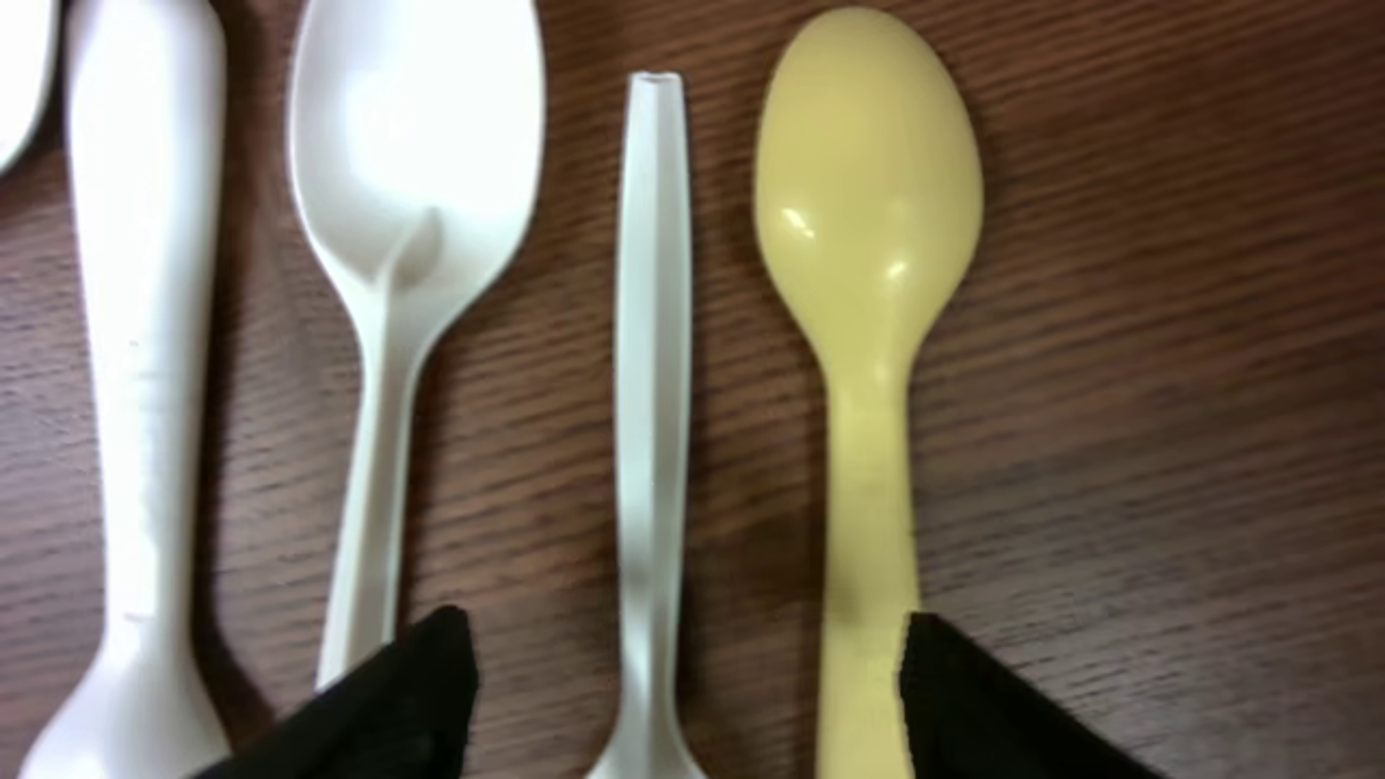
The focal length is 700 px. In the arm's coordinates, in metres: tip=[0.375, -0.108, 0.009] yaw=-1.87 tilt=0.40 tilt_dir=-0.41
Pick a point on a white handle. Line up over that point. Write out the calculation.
White handle: at (656, 223)
Spot straight below the gripper: (680, 599)
Offset right in the image ≈ -0.004 m
Offset up in the image ≈ 0.061 m
Image right, in the arm's axes = (cos(yaw), sin(yaw)) = (cos(-1.87), sin(-1.87)) = (-0.295, -0.956)
Image up, in the arm's axes = (-sin(yaw), cos(yaw)) = (0.956, -0.295)
Move = offset right × image right + offset up × image up = -0.004 × (-0.295, -0.956) + 0.061 × (0.956, -0.295) = (0.059, -0.014) m
Goal = tip + move = (0.375, -0.108) + (0.059, -0.014) = (0.434, -0.122) m
Distance to move = √(0.059² + (-0.014)²) = 0.061 m
Lined up to begin with (within 0.02 m)? 0.061 ≥ 0.02, so no
